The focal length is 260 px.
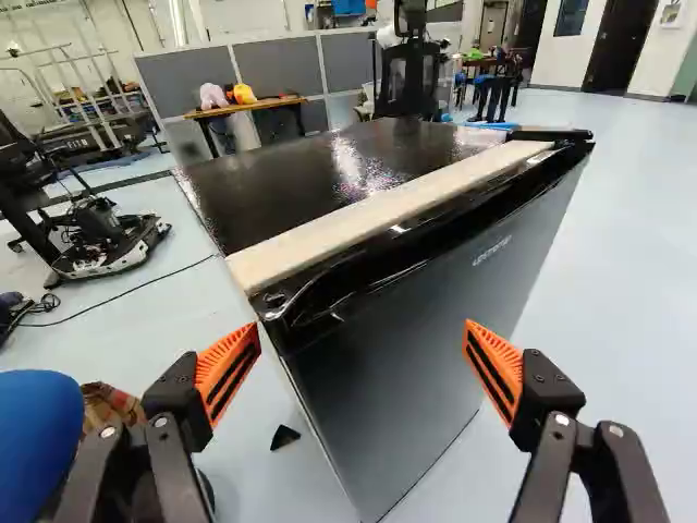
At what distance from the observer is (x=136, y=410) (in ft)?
2.539

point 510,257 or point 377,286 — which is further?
point 510,257

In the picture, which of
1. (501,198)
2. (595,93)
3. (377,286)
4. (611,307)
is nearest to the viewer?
(377,286)

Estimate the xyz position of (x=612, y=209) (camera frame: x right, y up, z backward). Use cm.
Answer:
(167.7, 41.3, -168.8)

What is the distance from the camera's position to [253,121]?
8.654 ft

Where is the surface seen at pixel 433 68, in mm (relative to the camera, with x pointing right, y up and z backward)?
(457, 1245, -1573)

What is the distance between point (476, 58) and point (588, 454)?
6.098 meters

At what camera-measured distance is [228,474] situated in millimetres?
735

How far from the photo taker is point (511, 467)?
688mm

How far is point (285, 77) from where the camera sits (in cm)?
249.6

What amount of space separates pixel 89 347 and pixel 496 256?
5.507ft

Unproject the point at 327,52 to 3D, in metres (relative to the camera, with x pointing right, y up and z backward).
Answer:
(-0.313, 2.153, -2.528)

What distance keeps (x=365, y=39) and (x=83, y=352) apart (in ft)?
11.073

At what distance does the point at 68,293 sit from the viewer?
4.898ft

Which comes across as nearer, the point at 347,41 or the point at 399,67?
the point at 399,67

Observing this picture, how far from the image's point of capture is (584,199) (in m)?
1.821

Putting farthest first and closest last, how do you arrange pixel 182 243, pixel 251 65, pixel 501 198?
pixel 251 65, pixel 182 243, pixel 501 198

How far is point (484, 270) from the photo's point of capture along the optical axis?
28.5cm

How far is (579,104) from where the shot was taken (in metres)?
4.482

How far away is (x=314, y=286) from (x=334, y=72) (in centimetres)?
325.0

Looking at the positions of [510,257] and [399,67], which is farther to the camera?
[399,67]

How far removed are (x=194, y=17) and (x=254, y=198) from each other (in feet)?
10.778

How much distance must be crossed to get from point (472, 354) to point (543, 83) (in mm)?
8799
